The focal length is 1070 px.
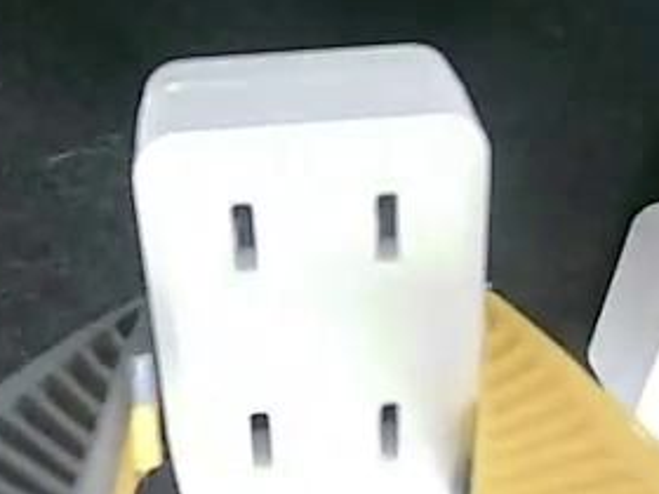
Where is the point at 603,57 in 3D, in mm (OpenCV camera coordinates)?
(35, -24, 138)

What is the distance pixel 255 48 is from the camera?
13.0 cm

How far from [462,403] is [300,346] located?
1.8 cm

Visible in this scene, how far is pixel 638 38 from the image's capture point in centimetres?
13.7

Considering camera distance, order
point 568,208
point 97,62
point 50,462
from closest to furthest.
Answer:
1. point 50,462
2. point 97,62
3. point 568,208

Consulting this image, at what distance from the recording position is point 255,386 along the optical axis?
0.107 metres

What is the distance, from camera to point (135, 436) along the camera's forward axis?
112 millimetres

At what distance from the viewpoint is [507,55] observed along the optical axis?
0.135 m

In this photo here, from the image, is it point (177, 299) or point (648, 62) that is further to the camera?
point (648, 62)

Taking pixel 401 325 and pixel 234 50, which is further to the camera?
pixel 234 50

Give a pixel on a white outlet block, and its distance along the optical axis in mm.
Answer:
(314, 295), 102 mm

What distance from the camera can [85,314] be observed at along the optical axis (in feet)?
0.485

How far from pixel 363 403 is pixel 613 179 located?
0.190 feet

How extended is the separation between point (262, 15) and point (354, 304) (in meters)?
0.043

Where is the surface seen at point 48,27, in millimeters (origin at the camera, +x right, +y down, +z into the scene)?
(-34, -26, 125)

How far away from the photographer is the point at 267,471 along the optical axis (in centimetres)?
11.2

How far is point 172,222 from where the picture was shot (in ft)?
0.317
